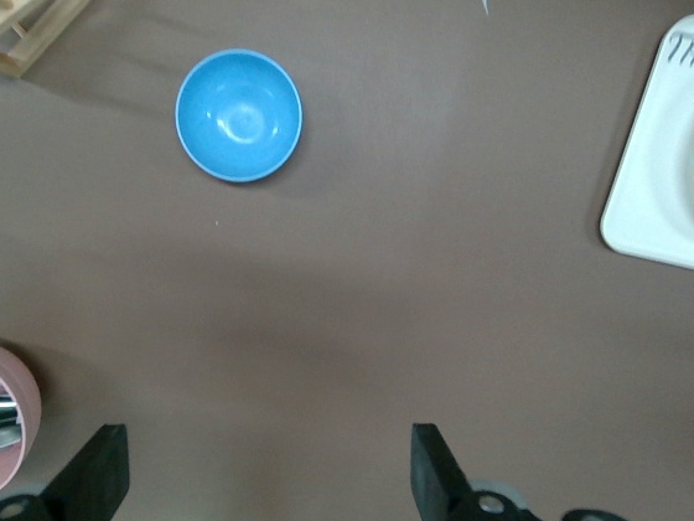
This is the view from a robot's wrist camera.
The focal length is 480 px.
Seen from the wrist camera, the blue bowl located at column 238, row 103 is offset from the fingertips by 6.2 cm to the left.
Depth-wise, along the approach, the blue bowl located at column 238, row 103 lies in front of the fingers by 39.6 cm.
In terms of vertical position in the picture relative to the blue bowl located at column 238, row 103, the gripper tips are further down.
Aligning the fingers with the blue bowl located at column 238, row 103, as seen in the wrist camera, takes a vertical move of 19.6 cm up.
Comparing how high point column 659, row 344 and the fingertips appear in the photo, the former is higher.
